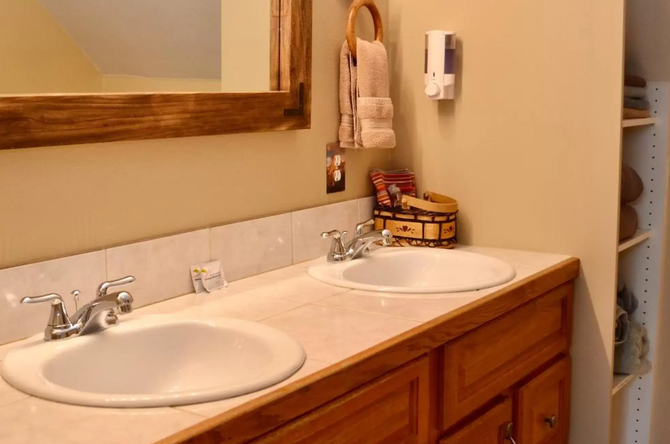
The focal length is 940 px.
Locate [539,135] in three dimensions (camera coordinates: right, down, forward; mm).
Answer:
(518, -220, 2416)

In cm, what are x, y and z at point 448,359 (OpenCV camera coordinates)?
(22, 27, 183)

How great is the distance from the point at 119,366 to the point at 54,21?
61cm

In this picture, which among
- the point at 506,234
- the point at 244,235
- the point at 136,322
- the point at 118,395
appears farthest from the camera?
the point at 506,234

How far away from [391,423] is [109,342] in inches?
20.4

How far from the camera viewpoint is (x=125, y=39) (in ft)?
5.89

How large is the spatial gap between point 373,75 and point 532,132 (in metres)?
0.44

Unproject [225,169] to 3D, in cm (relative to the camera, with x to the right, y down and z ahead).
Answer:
(-24, -11, 203)

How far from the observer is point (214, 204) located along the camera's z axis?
2.01m

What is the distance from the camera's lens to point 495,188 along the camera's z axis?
249 cm

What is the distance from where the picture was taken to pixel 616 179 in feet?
7.66

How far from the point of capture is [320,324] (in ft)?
5.68

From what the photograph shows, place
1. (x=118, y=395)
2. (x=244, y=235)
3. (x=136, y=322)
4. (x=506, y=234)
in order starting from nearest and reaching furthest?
(x=118, y=395)
(x=136, y=322)
(x=244, y=235)
(x=506, y=234)

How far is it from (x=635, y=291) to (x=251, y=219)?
49.8 inches

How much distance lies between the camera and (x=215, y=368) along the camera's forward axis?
65.1 inches

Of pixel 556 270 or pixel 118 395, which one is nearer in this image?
pixel 118 395

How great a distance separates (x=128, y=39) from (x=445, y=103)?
1006 mm

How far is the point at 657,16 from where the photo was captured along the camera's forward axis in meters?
2.47

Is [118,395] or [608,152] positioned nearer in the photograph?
[118,395]

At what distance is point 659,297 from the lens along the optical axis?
108 inches

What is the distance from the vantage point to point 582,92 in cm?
234

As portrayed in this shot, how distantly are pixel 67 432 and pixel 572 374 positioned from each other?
5.21 feet
